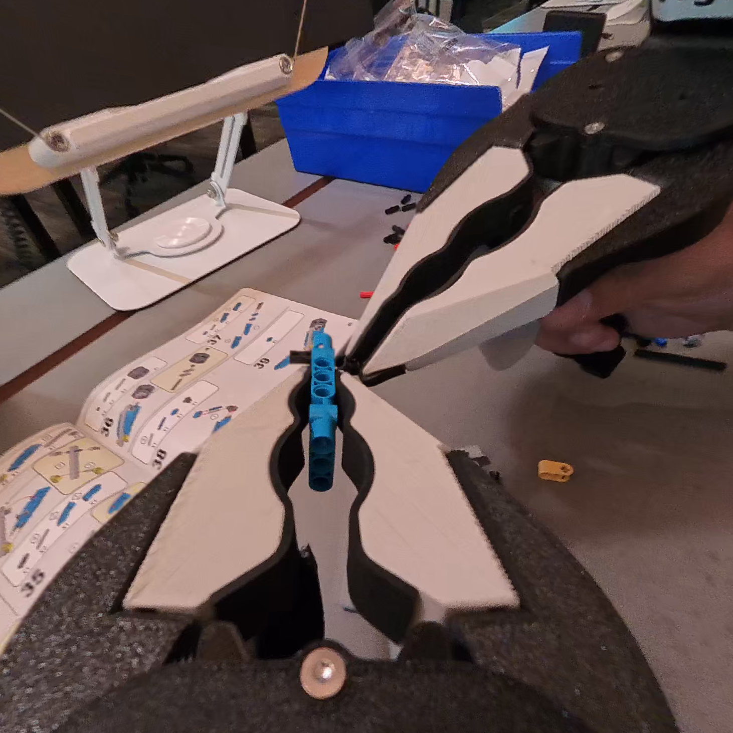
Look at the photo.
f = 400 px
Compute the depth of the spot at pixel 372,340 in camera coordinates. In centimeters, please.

~14.4 cm.

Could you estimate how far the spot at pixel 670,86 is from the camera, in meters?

~0.152 m.

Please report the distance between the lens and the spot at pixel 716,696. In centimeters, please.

~15.1 cm.

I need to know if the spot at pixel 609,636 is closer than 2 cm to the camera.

No.

